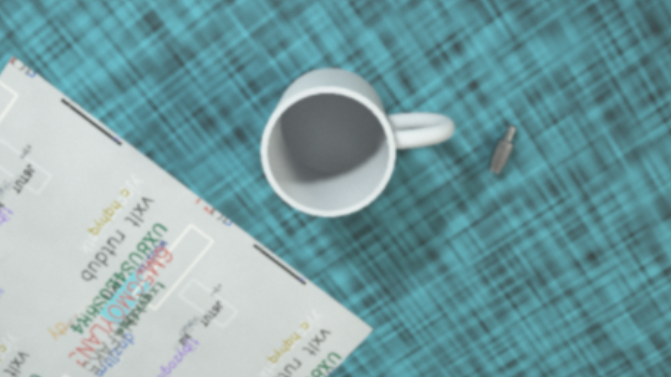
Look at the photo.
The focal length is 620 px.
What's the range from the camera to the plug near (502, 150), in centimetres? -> It's roughly 39.1 cm from the lens.
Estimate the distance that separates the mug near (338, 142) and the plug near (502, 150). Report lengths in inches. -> roughly 4.1 in
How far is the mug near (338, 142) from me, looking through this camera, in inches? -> Looks like 15.7 in.
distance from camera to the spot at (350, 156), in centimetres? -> Looks like 40.1 cm.
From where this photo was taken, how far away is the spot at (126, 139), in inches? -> The spot at (126, 139) sits about 15.9 in away.
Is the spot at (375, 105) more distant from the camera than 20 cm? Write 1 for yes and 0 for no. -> 1
